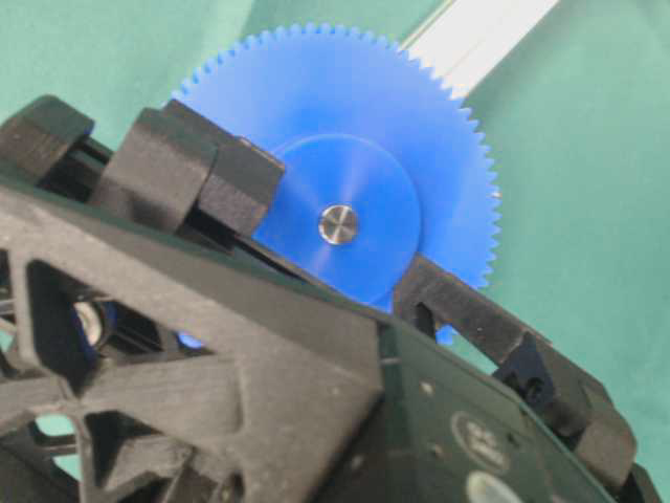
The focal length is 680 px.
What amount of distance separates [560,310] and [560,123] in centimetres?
7.4

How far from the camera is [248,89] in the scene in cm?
16.9

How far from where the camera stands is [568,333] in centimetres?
27.1

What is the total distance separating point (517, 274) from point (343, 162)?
0.12m

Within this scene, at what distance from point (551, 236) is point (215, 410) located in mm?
208

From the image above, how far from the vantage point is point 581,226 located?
0.882 ft

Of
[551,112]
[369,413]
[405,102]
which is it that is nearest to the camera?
[369,413]

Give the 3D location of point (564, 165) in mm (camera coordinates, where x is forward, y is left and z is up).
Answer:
(268, -92, 38)

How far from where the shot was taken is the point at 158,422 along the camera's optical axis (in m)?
0.09

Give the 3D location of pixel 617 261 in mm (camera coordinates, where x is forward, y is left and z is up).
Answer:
(269, -113, 0)

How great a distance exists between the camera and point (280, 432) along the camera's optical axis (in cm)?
8.9

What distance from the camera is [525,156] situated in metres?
0.27

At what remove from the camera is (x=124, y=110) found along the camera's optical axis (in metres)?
0.27

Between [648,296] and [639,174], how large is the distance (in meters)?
0.05

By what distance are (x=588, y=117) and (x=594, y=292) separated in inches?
2.71

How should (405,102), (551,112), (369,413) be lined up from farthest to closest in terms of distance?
(551,112), (405,102), (369,413)

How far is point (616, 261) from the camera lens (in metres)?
0.27

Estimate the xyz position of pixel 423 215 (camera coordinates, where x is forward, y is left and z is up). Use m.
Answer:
(0.179, -0.024, 0.012)

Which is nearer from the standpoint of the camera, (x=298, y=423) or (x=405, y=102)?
(x=298, y=423)

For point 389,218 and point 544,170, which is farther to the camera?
point 544,170

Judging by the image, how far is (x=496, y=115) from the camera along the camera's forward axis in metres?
0.27

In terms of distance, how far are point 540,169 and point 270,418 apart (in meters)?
0.21

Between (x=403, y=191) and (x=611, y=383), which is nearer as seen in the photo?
(x=403, y=191)
